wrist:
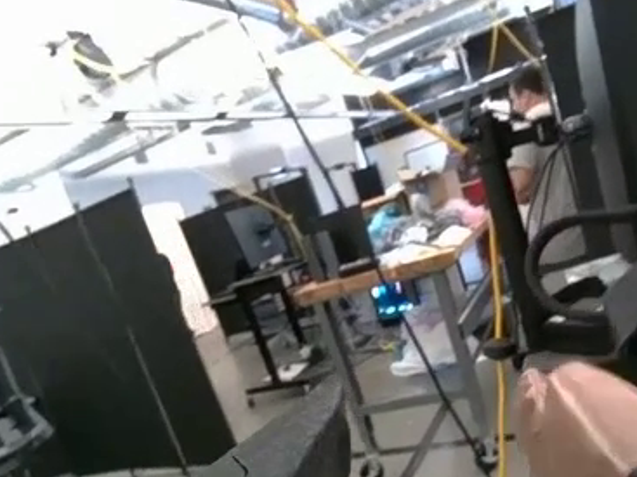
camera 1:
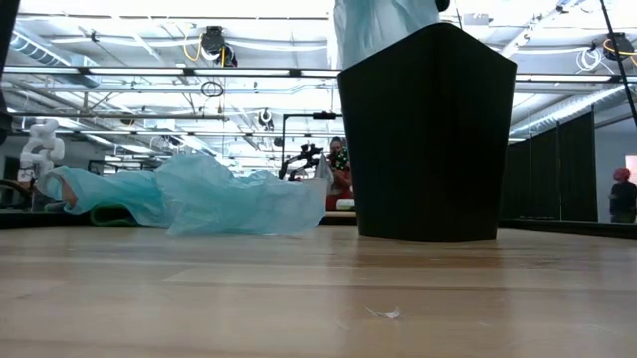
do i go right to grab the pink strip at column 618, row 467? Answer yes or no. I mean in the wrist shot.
yes
